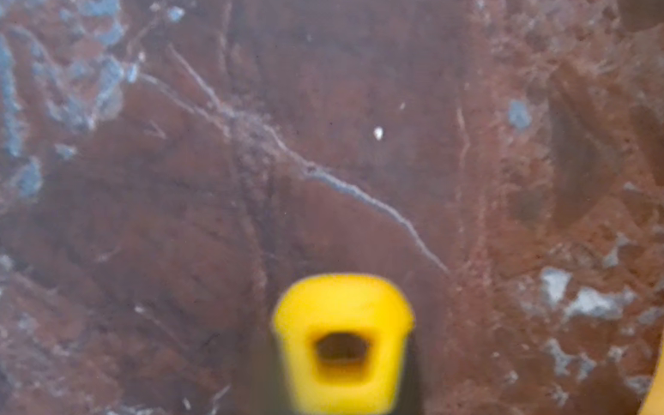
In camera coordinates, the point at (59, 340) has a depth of 9.1 centimetres.
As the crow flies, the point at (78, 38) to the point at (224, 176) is 3.1 centimetres.
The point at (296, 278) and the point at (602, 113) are 6.6 centimetres apart.
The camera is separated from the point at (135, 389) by 9.2 centimetres.
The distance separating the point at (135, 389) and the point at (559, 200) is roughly 8.3 centimetres.
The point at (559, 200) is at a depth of 11.3 centimetres.
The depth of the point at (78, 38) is 9.9 centimetres.
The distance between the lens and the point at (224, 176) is 10.1 centimetres.
